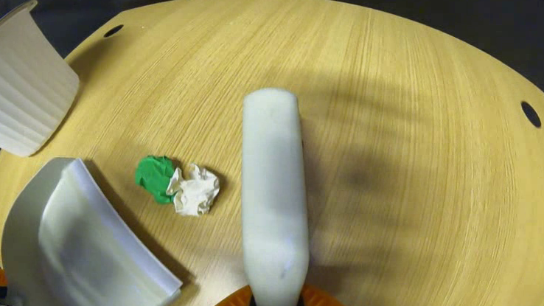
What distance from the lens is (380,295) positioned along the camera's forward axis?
0.14m

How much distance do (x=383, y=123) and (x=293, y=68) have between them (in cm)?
11.2

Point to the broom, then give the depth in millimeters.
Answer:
[275,202], 101 millimeters

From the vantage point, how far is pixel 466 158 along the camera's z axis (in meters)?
0.18

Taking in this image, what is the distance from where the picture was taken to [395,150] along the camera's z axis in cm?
18.8

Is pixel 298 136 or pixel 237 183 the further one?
pixel 237 183

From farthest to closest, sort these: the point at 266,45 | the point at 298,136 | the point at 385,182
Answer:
the point at 266,45
the point at 385,182
the point at 298,136

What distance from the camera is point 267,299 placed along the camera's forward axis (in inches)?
3.49

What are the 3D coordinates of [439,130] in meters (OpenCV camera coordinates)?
(0.170, -0.032, 0.195)

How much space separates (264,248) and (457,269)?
185 millimetres

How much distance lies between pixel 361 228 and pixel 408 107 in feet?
0.48

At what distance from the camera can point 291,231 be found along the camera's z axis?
9.6 cm

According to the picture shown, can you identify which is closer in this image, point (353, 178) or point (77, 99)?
point (353, 178)

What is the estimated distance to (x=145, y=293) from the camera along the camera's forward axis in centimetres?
14.6

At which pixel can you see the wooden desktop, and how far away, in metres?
[421,165], 0.181 metres

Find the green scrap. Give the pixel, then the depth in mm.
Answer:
(155, 176), 171 mm

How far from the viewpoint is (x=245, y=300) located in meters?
0.10

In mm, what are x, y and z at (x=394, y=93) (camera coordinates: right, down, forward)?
(127, -74, 216)

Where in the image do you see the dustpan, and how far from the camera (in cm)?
[82,254], 16.3 cm

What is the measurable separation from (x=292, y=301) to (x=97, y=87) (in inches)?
14.94

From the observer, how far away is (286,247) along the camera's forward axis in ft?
0.30

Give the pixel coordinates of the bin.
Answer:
[7,91]
